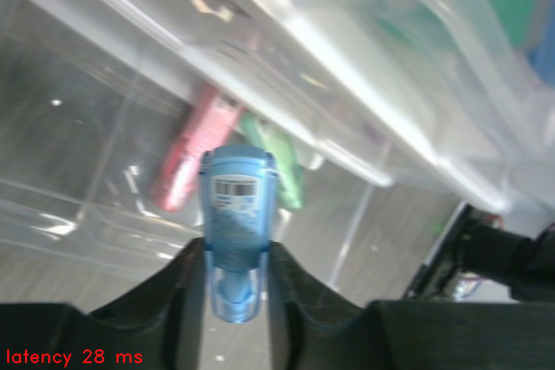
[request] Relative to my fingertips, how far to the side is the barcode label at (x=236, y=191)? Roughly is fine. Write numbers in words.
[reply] right: two millimetres
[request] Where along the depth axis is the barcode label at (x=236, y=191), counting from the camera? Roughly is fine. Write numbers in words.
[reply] one hundred twenty-six millimetres
